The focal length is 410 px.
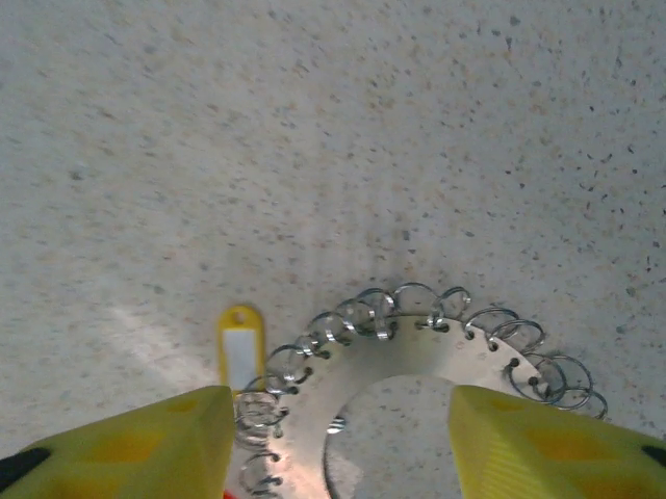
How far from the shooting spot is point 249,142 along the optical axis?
7.62 inches

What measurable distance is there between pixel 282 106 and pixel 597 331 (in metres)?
0.175

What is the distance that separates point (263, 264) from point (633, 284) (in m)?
0.165

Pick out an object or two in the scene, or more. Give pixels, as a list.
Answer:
- keyring [411, 351]

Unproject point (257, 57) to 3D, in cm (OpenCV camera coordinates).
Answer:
(-3.6, -9.3, 19.2)

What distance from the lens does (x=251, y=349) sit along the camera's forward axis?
0.196m

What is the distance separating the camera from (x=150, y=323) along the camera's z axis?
0.202 m

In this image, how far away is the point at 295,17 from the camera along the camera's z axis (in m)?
0.189

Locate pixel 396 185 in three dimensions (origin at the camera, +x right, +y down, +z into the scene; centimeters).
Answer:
(2.8, -3.1, 18.6)

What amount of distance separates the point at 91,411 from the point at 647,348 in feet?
0.876

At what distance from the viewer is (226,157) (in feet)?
0.640

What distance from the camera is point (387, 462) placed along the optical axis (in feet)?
0.625

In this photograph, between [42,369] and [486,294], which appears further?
[42,369]

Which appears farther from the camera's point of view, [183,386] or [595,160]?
[183,386]

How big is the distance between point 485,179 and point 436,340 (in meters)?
0.076

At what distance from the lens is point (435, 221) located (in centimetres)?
18.5

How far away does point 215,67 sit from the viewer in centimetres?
19.4
